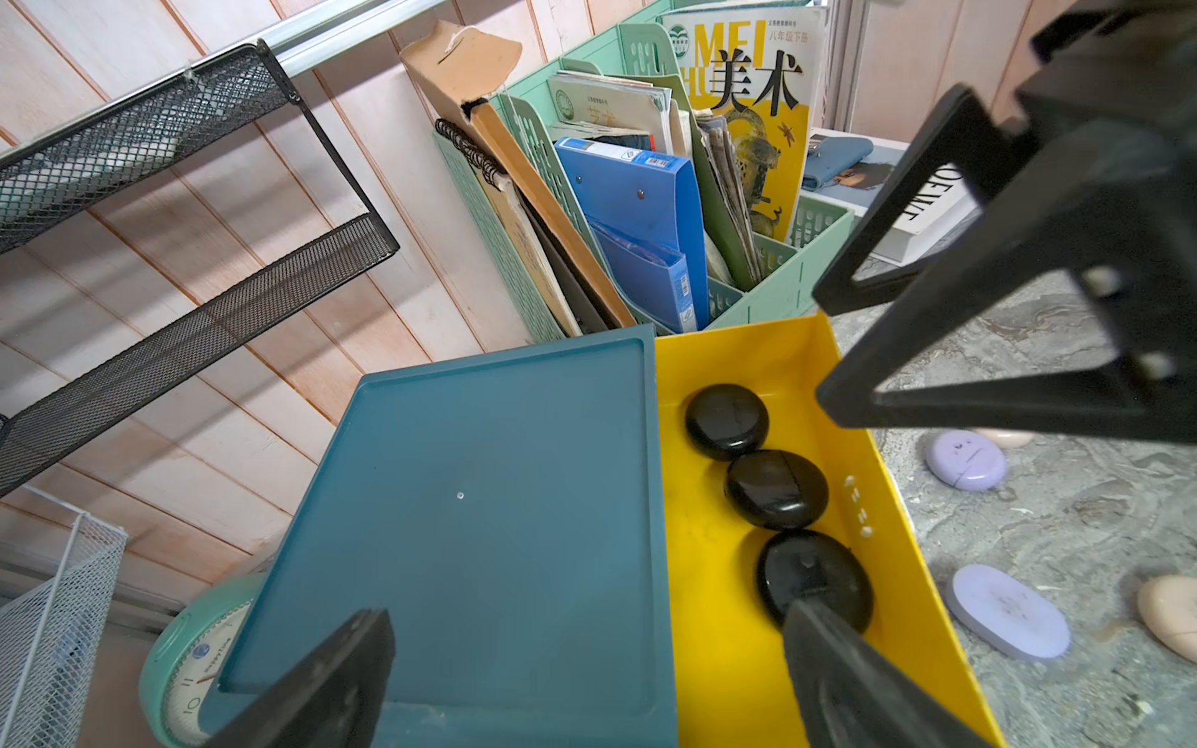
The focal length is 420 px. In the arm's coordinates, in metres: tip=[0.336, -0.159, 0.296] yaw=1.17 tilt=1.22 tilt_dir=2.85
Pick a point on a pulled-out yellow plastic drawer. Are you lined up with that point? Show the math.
Pulled-out yellow plastic drawer: pixel (737, 705)
Going straight down, the gripper lands at: (645, 673)
Offset right in the picture ≈ 0.028 m
Offset up in the picture ≈ -0.004 m
Picture right, in the arm's axes = (cos(yaw), sin(yaw)) = (cos(1.17), sin(1.17)) = (0.390, 0.921)
Picture up, in the arm's axes = (-sin(yaw), cos(yaw)) = (-0.921, 0.390)
Move = offset right × picture right + offset up × picture up = 0.028 × (0.390, 0.921) + (-0.004) × (-0.921, 0.390) = (0.015, 0.024) m
New position = tip + move = (0.336, -0.159) + (0.015, 0.024) = (0.351, -0.135) m
Distance to move = √(0.015² + 0.024²) = 0.028 m
Lined up (within 0.02 m)? 0.028 ≥ 0.02, so no
